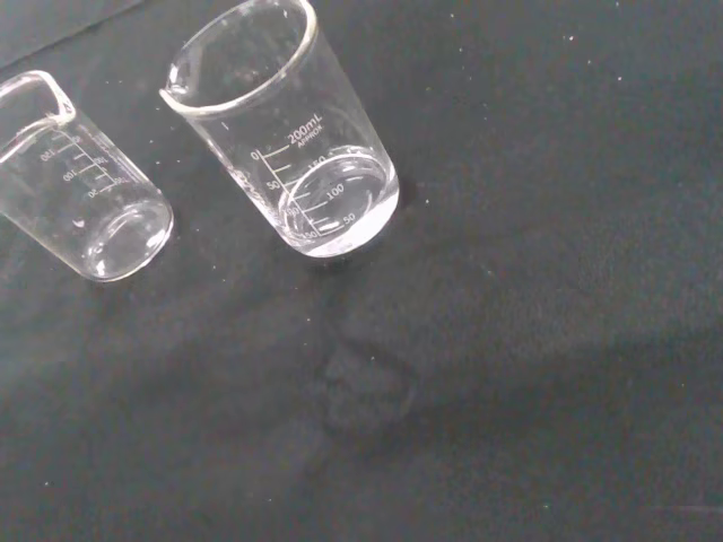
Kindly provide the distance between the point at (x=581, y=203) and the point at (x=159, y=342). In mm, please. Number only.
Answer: 205
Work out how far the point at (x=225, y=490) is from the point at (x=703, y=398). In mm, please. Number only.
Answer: 176
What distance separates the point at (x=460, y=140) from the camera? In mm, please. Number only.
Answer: 333
